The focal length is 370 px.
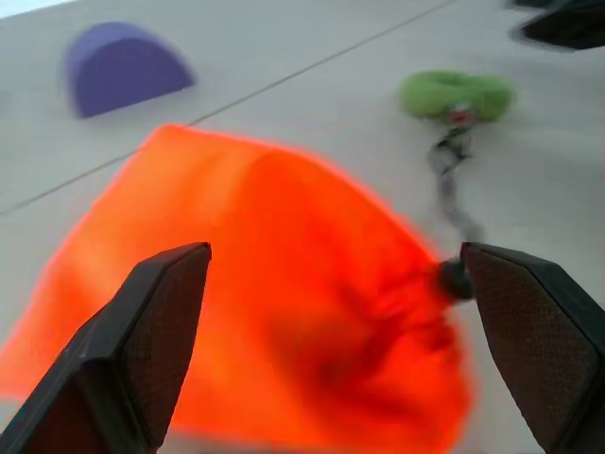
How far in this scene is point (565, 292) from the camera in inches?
2.68

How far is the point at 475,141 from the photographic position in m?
0.25

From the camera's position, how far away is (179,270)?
8.0 cm

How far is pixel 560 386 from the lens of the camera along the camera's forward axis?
65mm

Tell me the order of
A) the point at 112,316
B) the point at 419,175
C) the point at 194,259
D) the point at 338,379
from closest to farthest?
the point at 112,316, the point at 194,259, the point at 338,379, the point at 419,175

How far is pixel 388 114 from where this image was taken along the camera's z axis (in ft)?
0.91

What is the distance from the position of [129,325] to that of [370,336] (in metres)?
0.10

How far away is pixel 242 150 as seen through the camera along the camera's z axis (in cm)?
18.3

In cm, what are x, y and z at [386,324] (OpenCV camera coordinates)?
(3.1, 3.7, 14.0)

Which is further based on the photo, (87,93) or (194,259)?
(87,93)

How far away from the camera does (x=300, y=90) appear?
31.3 cm

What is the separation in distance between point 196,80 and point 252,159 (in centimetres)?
20.4

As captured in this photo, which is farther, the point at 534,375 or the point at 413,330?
the point at 413,330

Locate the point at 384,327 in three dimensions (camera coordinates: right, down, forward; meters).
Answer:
(0.031, 0.037, 0.139)

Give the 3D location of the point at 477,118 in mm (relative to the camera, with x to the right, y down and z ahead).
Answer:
(125, -78, 263)

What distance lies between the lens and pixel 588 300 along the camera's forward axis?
6.6 centimetres

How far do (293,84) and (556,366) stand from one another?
0.30 meters

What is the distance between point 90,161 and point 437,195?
0.23 metres

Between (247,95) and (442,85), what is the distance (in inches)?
6.09

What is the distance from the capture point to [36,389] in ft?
0.17

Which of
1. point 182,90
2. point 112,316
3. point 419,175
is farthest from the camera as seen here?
point 182,90

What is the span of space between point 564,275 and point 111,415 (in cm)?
8.6
